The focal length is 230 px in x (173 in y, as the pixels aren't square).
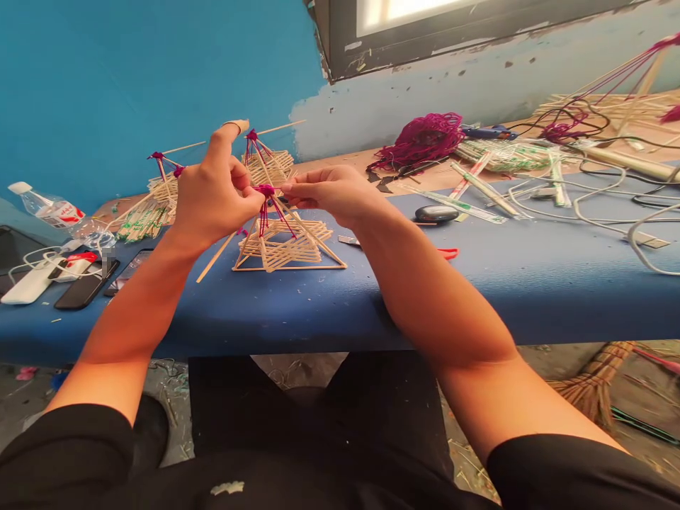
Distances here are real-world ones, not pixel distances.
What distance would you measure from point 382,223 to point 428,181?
15.56 inches

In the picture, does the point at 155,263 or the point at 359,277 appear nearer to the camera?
the point at 155,263

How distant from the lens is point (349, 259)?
404 millimetres

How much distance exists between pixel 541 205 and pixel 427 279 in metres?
0.36

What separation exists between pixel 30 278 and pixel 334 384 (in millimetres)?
780

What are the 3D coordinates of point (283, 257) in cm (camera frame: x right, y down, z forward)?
(-8.3, 0.4, 34.2)

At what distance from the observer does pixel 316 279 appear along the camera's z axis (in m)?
0.36

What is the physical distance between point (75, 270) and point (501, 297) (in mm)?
770

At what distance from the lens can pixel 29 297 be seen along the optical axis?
0.30 m

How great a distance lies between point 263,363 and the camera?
1007 millimetres

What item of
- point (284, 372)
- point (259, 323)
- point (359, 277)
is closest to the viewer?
point (259, 323)

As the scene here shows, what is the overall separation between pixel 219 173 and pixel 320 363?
110.2cm

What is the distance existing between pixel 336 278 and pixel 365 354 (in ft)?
1.12

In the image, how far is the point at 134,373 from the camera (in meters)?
0.20

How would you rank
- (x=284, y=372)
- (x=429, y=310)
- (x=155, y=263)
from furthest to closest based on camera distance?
(x=284, y=372)
(x=429, y=310)
(x=155, y=263)

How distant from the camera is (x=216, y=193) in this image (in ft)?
0.62

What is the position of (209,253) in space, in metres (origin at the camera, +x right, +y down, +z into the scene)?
(-0.250, -0.005, 0.396)

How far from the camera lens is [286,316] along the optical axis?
12.96 inches

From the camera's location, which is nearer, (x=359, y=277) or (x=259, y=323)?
(x=259, y=323)

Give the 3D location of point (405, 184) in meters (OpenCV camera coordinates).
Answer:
(0.133, -0.208, 0.586)

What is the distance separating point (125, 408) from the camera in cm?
17.9

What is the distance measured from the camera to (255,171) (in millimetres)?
527
